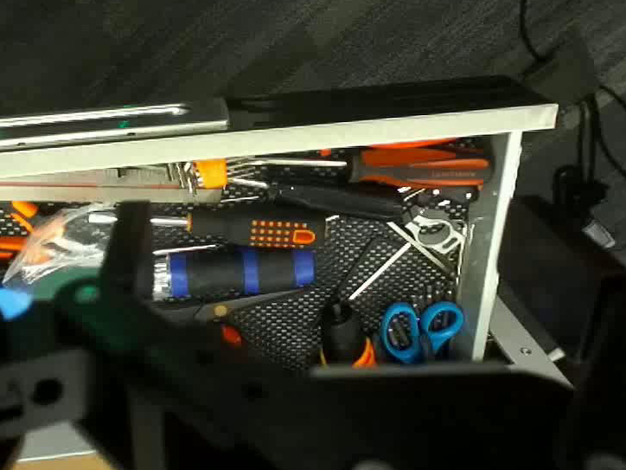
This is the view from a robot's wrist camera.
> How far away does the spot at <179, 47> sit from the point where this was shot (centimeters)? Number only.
112.0
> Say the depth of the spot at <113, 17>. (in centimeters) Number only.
107.3
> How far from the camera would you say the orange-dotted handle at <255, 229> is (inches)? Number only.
17.9
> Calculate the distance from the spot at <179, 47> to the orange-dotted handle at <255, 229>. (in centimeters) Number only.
77.3
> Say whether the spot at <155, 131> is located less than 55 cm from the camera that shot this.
Yes
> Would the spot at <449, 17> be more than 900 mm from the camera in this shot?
Yes
